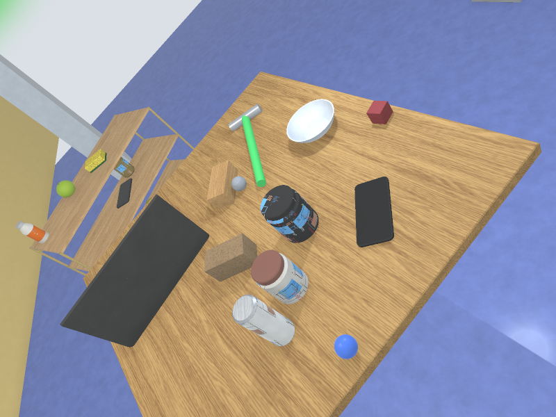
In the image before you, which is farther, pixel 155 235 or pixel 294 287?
pixel 155 235

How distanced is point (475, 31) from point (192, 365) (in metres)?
2.230

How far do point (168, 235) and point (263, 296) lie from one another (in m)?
0.280

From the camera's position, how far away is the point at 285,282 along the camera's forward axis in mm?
797

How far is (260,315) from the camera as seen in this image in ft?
2.413

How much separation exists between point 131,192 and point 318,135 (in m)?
1.124

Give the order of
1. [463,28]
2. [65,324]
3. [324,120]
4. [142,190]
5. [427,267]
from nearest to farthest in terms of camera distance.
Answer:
[427,267]
[65,324]
[324,120]
[142,190]
[463,28]

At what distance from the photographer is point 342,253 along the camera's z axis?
2.793ft

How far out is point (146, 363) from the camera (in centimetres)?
99.4

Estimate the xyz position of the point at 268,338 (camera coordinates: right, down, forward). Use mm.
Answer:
(-17, 238, 781)

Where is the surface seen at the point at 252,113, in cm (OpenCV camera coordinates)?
(-7.6, -28.5, 128.6)

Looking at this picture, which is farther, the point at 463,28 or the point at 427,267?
the point at 463,28

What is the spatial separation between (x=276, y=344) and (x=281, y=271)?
0.141 metres

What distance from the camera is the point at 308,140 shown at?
1.046 m

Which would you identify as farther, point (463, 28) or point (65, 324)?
point (463, 28)

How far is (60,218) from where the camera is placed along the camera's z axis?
67.09 inches

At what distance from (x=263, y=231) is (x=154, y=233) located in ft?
0.818

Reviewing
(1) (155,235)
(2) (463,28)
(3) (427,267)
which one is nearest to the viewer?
(3) (427,267)

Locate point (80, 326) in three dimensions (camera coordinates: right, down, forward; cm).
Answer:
(-42.4, 25.3, 91.9)

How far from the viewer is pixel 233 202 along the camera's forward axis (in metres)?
1.133

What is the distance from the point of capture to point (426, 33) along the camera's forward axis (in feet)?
8.138

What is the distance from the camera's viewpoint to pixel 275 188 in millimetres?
899

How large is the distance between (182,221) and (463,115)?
1559 millimetres
